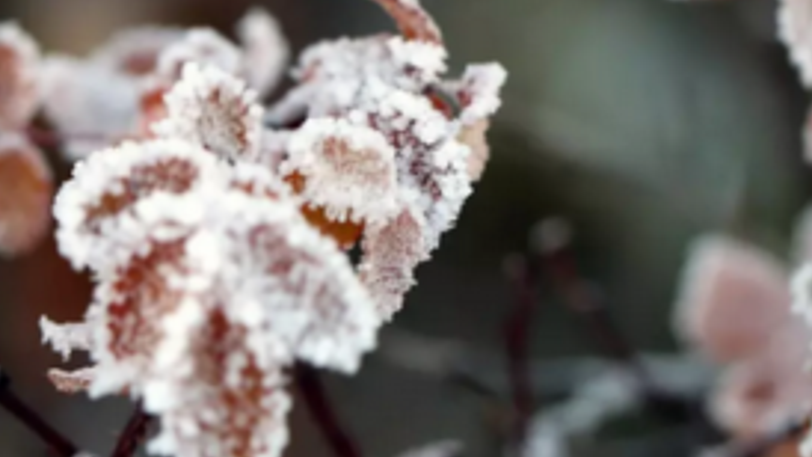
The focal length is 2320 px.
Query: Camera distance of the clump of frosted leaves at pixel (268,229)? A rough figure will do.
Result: The depth is 184 mm.
